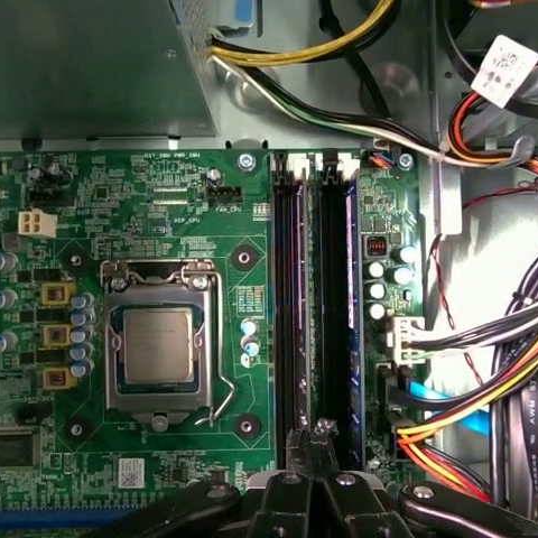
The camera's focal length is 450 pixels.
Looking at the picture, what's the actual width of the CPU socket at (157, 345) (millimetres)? 48 millimetres
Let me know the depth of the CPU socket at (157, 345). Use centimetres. 19.3 centimetres
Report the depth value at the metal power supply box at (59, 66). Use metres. 0.143 metres
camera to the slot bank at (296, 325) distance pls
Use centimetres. 19.7 centimetres
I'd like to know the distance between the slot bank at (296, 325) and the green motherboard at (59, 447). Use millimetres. 118 millimetres
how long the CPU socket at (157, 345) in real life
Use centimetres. 7.4 centimetres
